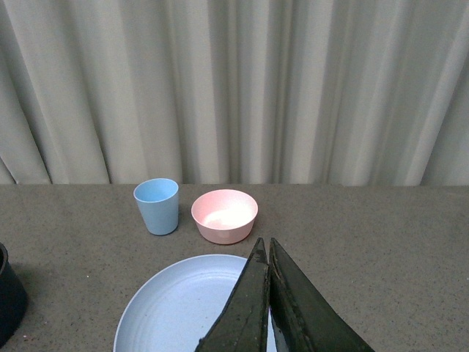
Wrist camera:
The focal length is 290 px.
Locate the plate and estimate the distance from the camera (centimetres).
(176,309), 38.9 centimeters
